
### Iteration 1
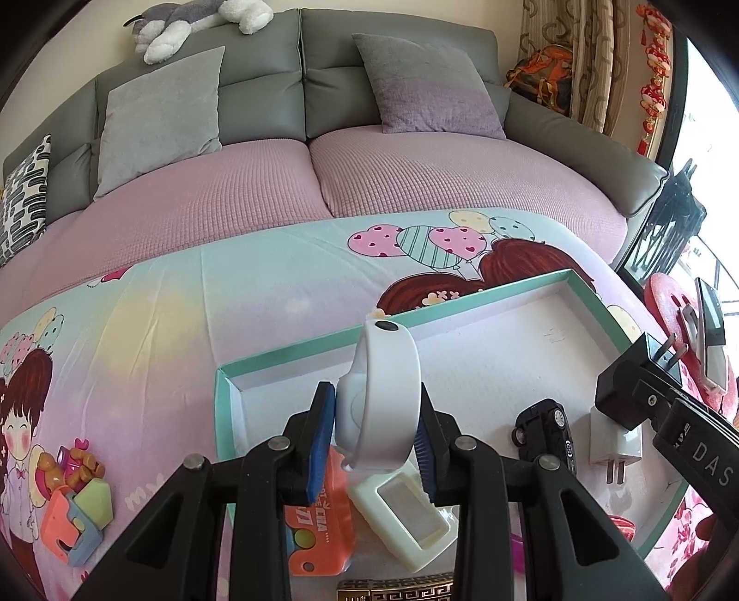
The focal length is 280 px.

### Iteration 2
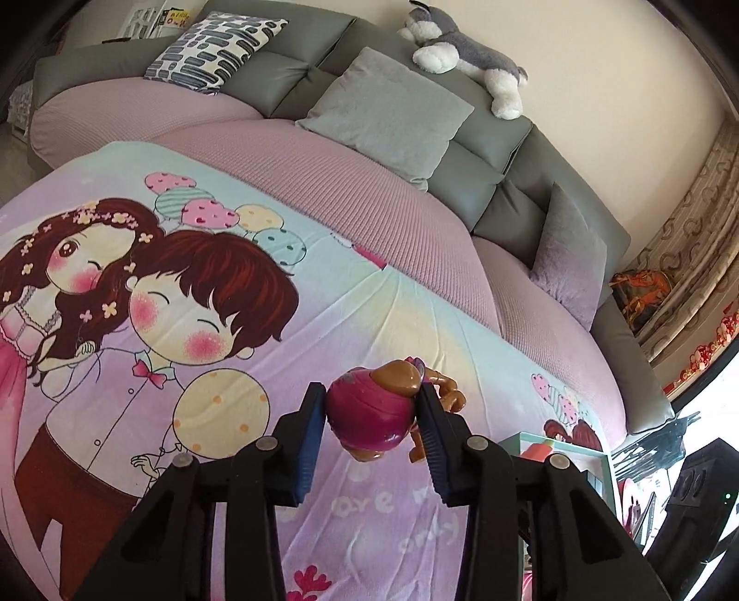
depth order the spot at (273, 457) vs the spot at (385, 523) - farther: The spot at (385, 523)
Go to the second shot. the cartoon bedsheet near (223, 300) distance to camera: 20.0 cm
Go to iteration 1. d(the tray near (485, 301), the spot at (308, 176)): 42.8 cm
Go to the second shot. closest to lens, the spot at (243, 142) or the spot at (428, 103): The spot at (243, 142)
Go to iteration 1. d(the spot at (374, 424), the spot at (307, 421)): 2.2 cm
